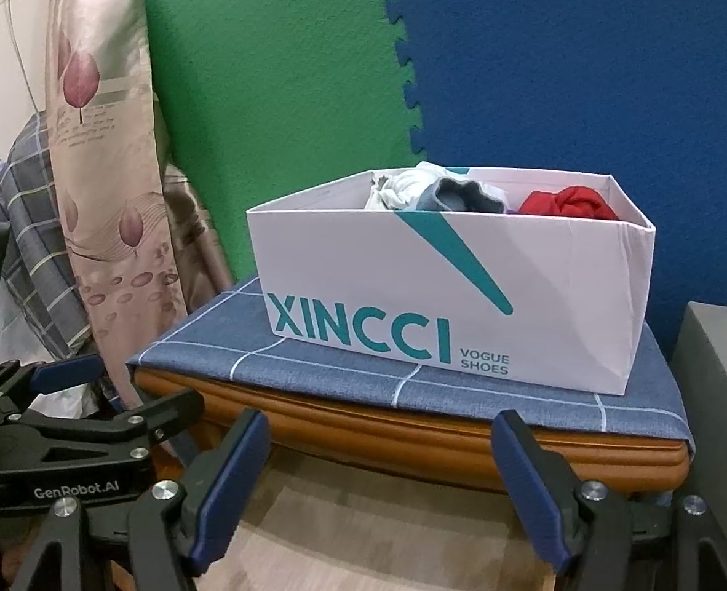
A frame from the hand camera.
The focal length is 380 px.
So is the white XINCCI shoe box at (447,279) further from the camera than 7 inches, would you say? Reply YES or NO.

YES

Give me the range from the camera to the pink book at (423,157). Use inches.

Pink book not found

